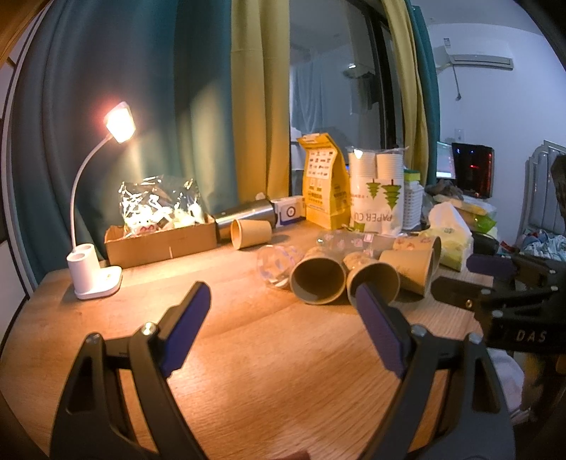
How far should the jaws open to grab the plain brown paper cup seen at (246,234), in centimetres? 5.8
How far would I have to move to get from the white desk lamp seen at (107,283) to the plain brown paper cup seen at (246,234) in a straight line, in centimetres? 31.2
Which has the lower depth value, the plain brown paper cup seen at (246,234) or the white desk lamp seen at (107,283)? white desk lamp
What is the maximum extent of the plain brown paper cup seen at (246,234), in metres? 0.099
